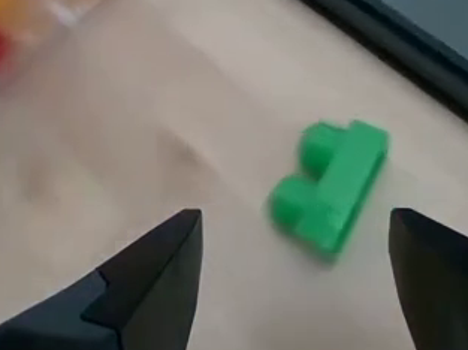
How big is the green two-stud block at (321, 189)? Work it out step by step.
True size: about 6.4 cm
Endpoints: (297, 241), (354, 121)
Size in the image = sqrt((354 - 297)^2 + (241 - 121)^2) = 133 px
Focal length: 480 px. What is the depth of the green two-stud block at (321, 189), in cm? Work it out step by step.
Depth = focal length * true size / size in the image = 480 * 6.4 / 133 = 23.1 cm
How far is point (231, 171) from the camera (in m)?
0.267
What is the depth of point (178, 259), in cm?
8.2
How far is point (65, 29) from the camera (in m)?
0.311
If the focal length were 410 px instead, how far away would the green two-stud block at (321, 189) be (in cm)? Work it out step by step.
Depth = focal length * true size / size in the image = 410 * 6.4 / 133 = 19.7 cm
